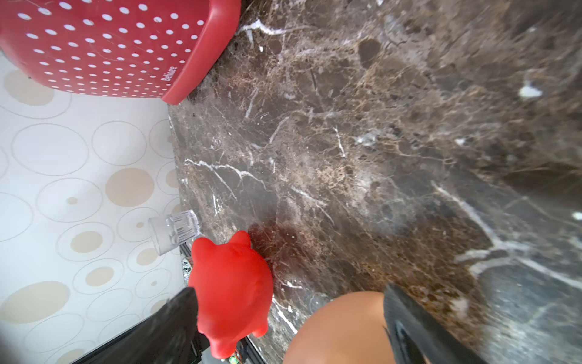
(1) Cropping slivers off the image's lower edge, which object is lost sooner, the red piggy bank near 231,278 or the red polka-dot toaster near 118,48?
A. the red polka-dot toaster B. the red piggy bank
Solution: B
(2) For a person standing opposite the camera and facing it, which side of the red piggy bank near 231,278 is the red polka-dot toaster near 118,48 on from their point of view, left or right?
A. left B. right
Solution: B
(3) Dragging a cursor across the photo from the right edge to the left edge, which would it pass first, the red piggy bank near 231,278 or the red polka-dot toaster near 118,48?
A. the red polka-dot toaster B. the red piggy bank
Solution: B
